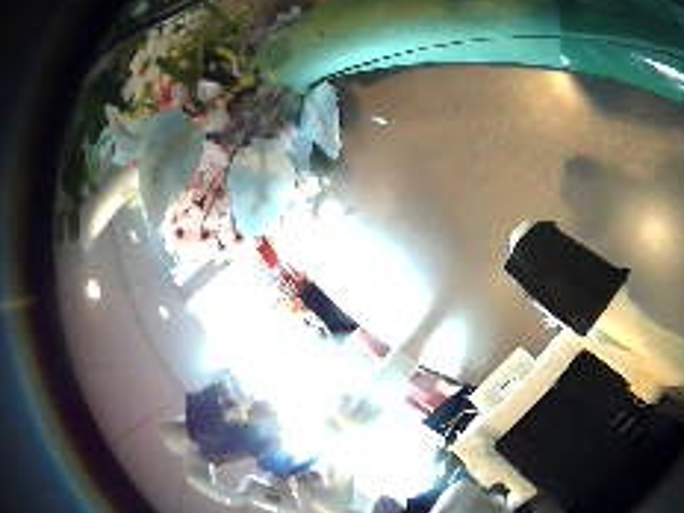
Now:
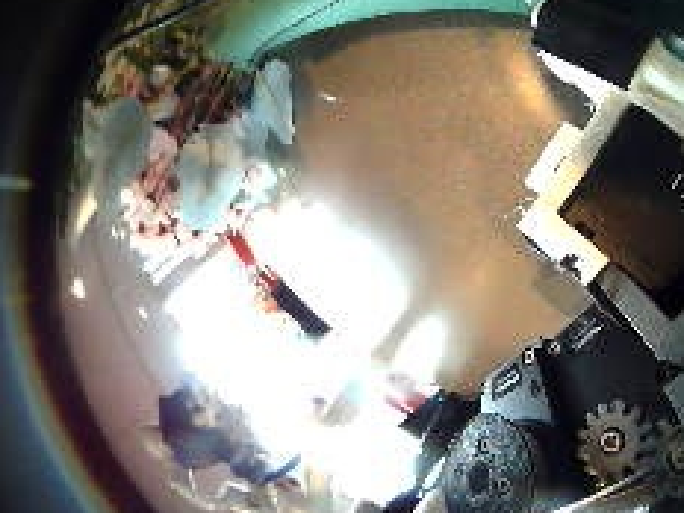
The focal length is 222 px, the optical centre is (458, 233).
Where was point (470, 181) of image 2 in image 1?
[509, 195]
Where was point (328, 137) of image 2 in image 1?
[376, 152]
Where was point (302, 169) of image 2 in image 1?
[347, 181]
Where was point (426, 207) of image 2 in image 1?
[468, 216]
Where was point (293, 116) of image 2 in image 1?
[340, 133]
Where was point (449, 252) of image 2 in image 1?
[487, 255]
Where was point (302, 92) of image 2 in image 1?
[351, 113]
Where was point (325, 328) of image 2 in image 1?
[351, 327]
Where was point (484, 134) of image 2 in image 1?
[522, 156]
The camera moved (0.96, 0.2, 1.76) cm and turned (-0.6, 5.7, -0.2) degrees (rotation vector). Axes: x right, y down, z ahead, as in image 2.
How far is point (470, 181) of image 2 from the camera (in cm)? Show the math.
Same point in image 1: (509, 195)
Lens distortion: small
With the camera's turn undone = (509, 195) rotated by (0.6, -5.7, 0.2) degrees = (486, 193)
Parallax in x = 486 - 470 = 16 px
Pixels from centre = 486 - 458 = 28 px
Depth = (focal length * move right - pixels from centre * move ahead) / parallax = (222 * 0.96 - 28 * 1.76) / 16 = (213.12 - 49.28) / 16 = 163.84 / 16 = 10.2 cm
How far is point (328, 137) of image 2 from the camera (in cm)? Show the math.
Same point in image 1: (376, 152)
Lens distortion: too large to triangulate
Estimated depth: about 11.7 cm
